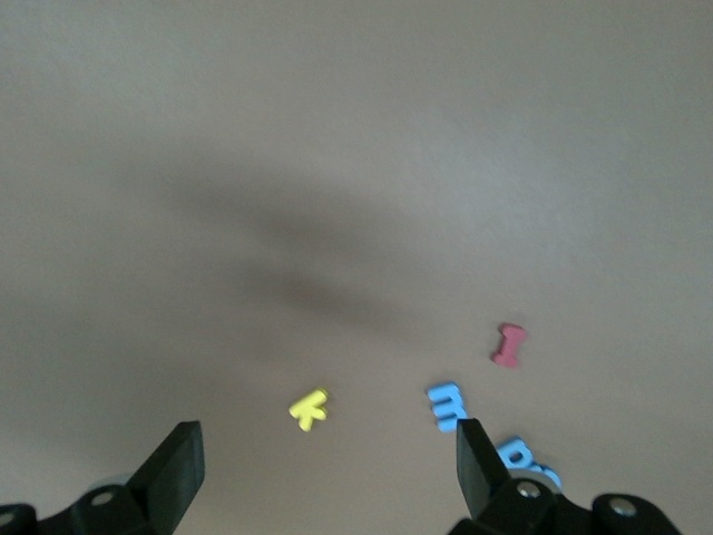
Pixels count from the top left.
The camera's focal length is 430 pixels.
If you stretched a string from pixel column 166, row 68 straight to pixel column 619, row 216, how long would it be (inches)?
About 13.7 inches, straight-line.

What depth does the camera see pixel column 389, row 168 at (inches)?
Pixel column 389, row 168 sits about 12.4 inches away.

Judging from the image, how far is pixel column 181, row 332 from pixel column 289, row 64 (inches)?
Estimated: 8.9 inches.

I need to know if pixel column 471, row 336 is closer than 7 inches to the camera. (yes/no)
No.

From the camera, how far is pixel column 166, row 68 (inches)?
Estimated at 12.5 inches.

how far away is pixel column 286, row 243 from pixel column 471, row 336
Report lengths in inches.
approx 6.3 inches

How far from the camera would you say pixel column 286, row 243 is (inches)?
Depth: 13.1 inches.

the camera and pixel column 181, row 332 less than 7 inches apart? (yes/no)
No.

